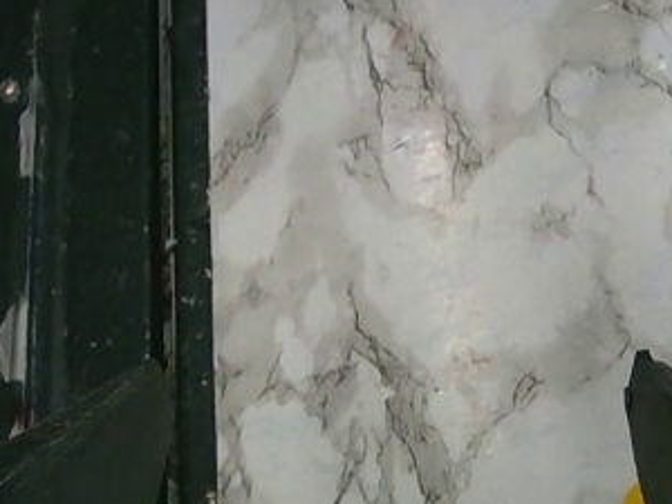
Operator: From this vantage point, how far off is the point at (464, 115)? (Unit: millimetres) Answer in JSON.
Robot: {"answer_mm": 340}
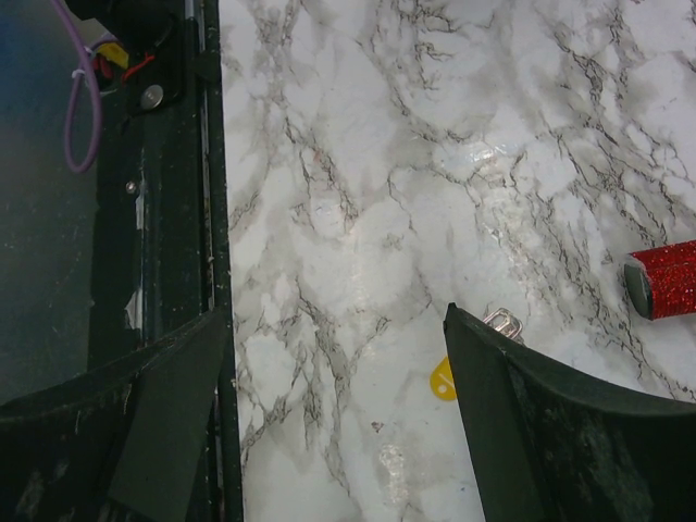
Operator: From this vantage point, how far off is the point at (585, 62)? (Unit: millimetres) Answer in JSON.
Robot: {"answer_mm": 307}
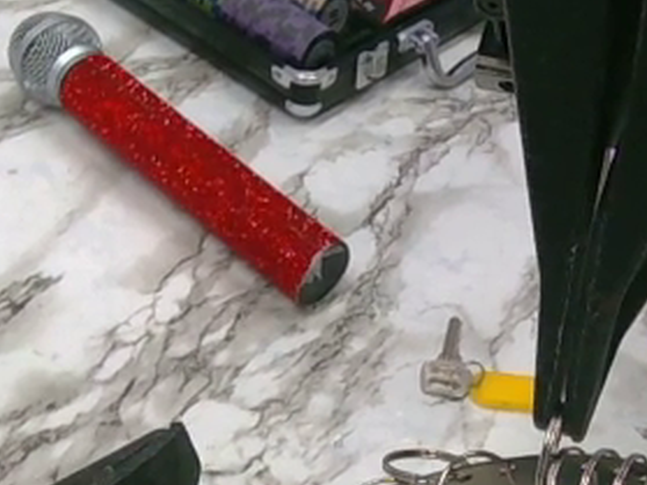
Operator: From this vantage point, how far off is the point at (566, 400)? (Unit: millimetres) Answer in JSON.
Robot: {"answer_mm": 207}
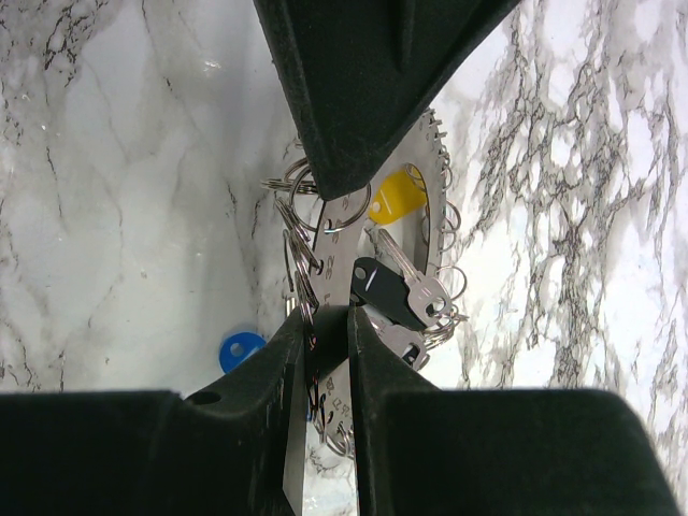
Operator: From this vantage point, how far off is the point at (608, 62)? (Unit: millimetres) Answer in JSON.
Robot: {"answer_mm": 311}
